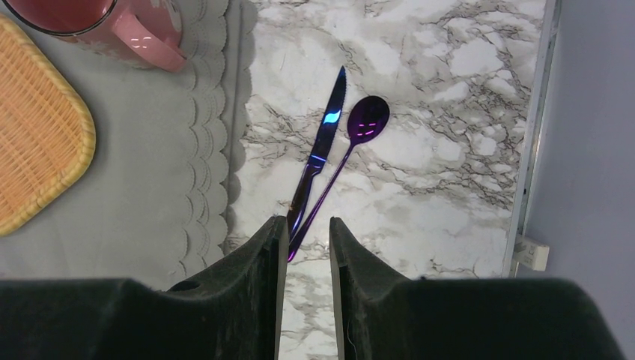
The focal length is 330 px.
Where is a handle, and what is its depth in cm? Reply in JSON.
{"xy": [164, 55], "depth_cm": 24.7}
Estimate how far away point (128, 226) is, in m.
0.356
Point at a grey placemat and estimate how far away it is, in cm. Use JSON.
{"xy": [133, 224], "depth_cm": 35.6}
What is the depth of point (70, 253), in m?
0.355
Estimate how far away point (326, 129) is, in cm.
35.9
